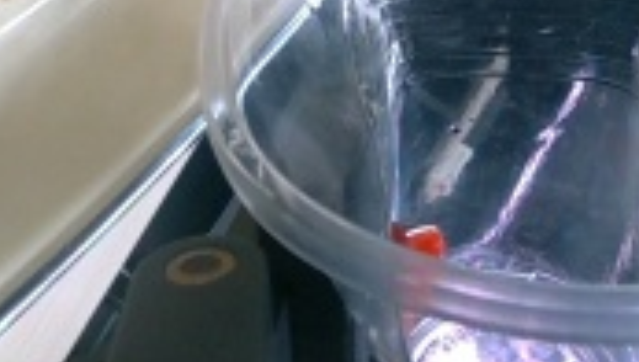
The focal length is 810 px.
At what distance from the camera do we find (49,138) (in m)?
0.116

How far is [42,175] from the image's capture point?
11.4 centimetres

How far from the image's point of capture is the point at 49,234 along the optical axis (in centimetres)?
11.1

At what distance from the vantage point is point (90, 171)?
11.7 centimetres

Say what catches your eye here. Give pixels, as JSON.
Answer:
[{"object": "clear plastic cup", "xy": [559, 171]}]

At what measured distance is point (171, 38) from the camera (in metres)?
0.128

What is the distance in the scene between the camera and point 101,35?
0.124 meters

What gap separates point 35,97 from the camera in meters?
0.117

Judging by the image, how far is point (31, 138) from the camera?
4.53 inches
